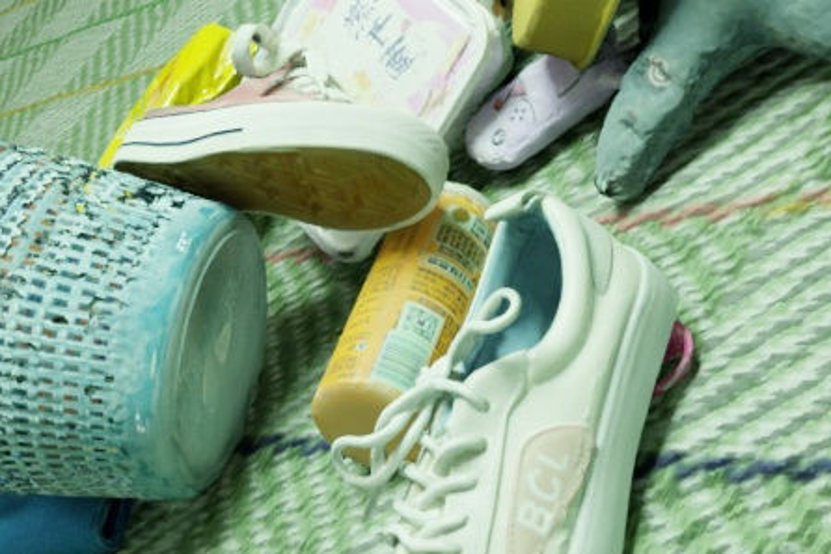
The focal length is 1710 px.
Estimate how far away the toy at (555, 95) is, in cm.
93.9
